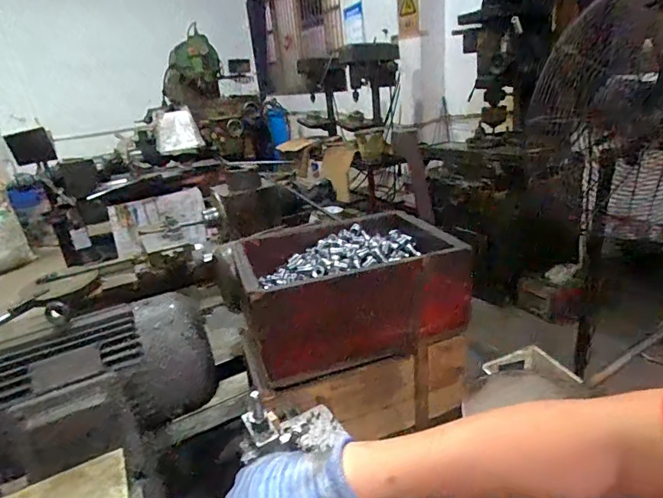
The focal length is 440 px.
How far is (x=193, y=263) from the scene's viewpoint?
1.20 metres

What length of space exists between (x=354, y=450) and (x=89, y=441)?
376 millimetres

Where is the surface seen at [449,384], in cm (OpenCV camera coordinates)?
(20.4, 23.5, 75.4)

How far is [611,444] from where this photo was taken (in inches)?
11.85

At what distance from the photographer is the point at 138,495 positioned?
0.35 metres

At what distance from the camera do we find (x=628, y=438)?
297 millimetres

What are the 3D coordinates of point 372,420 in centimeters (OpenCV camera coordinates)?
(6.8, 28.3, 72.2)

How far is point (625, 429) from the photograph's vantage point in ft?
0.99

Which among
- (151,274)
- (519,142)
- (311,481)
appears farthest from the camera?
(519,142)

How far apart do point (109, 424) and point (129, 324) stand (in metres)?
0.14

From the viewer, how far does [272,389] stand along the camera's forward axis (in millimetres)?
635

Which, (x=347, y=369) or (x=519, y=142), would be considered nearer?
(x=347, y=369)

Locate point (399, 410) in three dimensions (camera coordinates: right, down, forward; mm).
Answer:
(114, 272, 738)

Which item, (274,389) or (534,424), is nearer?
(534,424)

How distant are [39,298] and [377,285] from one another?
941mm

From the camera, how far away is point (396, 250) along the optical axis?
30.89 inches

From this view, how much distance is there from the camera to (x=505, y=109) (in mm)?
2390

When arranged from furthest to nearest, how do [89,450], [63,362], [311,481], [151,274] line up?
[151,274] → [63,362] → [89,450] → [311,481]

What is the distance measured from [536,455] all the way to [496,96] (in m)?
2.46

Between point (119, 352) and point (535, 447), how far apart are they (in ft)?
1.74

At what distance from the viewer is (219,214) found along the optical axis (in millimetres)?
1338

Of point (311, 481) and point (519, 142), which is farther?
point (519, 142)

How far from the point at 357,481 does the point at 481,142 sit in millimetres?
2626
